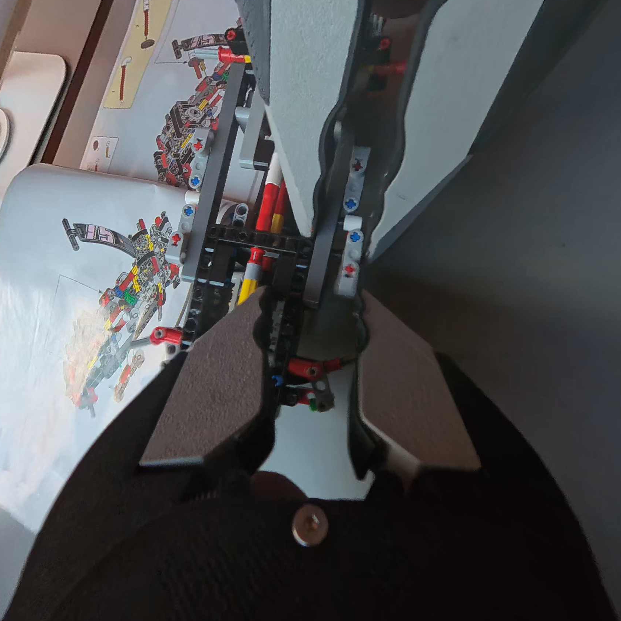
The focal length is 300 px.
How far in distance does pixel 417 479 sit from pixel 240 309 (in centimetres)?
8.1

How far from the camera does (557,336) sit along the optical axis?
14.1cm

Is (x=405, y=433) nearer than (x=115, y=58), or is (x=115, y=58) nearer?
(x=405, y=433)

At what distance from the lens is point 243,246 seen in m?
0.15

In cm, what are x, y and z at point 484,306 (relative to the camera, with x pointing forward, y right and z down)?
(15.4, 9.1, -0.2)

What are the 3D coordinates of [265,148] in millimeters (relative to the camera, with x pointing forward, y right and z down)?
(152, -22, -81)

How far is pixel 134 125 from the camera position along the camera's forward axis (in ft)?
0.85

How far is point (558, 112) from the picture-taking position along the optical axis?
15.8 cm

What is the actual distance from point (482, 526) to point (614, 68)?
0.23m

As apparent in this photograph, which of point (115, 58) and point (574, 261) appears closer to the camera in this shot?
point (574, 261)

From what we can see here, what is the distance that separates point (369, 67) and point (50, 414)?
0.32 metres

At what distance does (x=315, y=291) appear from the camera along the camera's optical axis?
139mm

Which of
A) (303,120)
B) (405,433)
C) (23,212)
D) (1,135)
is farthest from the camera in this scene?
(1,135)

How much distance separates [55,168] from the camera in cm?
22.9

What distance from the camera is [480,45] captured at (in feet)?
0.26

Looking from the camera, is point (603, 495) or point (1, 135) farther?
point (1, 135)

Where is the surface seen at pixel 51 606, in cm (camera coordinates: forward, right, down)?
(4.3, -3.8, 4.4)

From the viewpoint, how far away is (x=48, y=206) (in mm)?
224

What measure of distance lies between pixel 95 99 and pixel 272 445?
14.65 inches

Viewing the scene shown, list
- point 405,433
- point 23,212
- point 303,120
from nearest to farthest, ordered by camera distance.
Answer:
point 405,433
point 303,120
point 23,212

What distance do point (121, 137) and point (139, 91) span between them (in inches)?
1.73

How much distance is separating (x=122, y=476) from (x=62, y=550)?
13 mm

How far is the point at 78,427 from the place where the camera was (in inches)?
8.56
